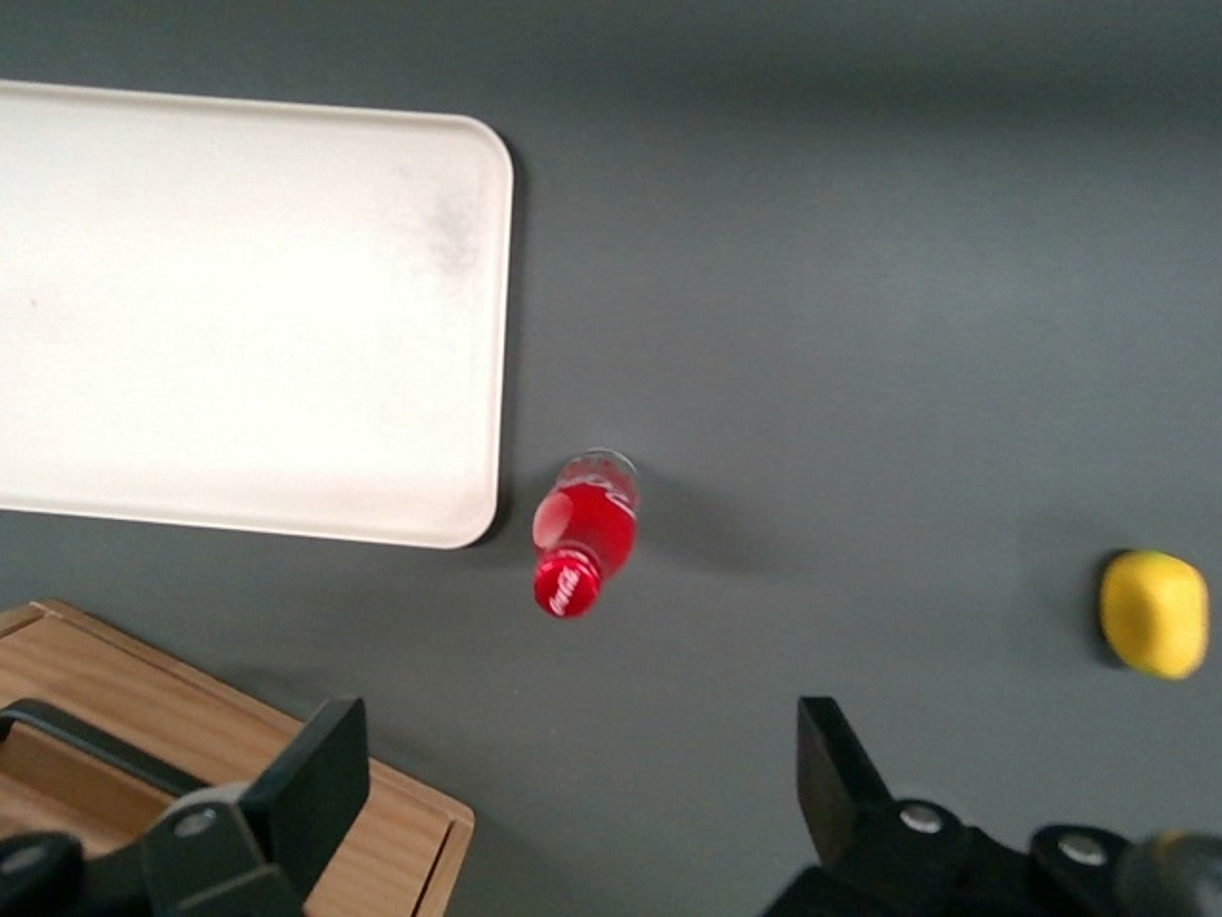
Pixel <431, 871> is 6.7 centimetres above the table.
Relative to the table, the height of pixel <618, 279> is 0.0 centimetres.
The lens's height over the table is 46.2 centimetres.
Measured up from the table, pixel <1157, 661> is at 3.7 centimetres.
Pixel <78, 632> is 1.9 centimetres above the table.
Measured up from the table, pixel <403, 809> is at 3.3 centimetres.
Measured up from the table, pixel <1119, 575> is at 1.5 centimetres.
